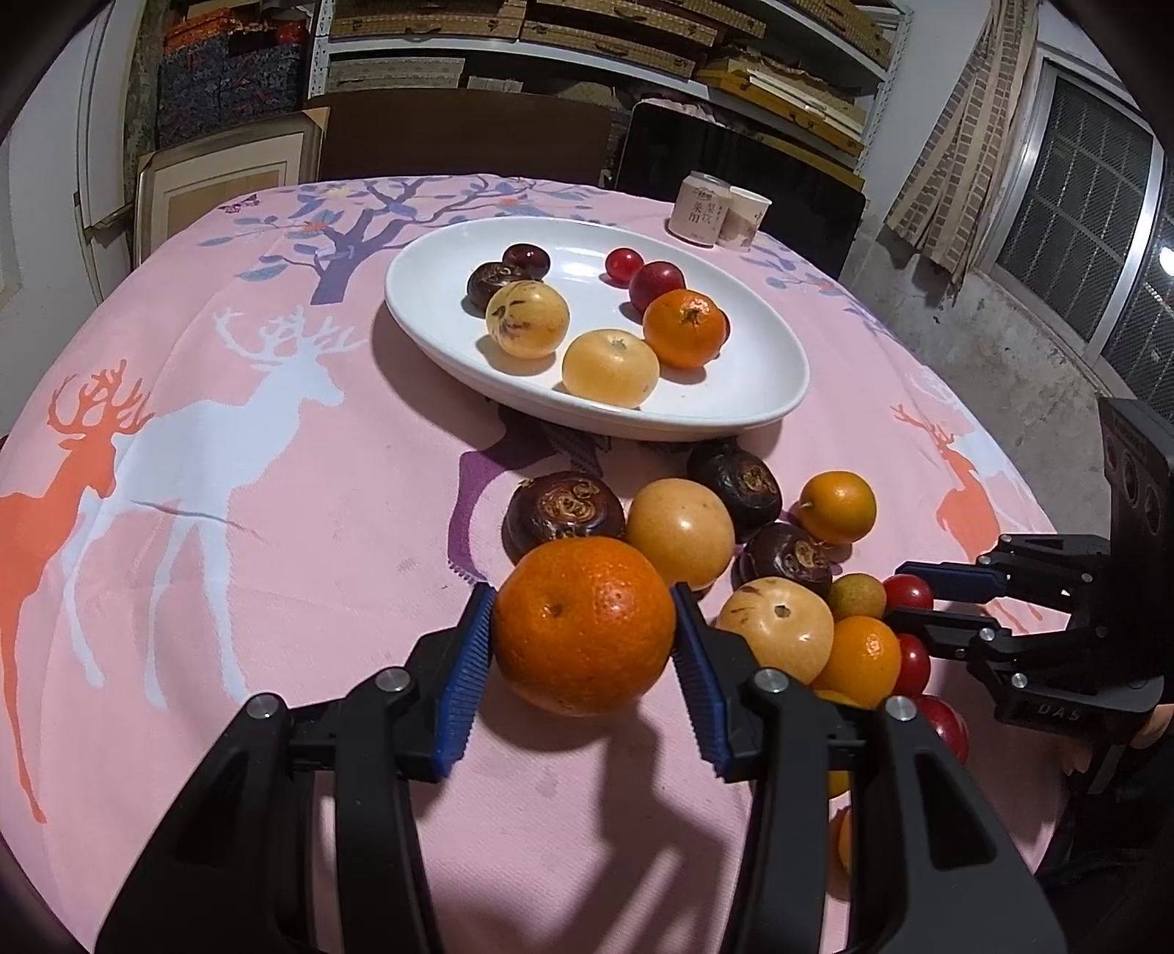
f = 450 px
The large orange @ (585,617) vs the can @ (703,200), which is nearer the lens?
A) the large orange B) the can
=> A
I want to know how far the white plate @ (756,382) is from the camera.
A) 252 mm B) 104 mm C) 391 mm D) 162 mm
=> A
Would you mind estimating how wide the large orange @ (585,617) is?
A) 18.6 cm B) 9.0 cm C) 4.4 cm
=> C
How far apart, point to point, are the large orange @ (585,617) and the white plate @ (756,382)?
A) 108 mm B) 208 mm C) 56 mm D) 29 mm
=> B
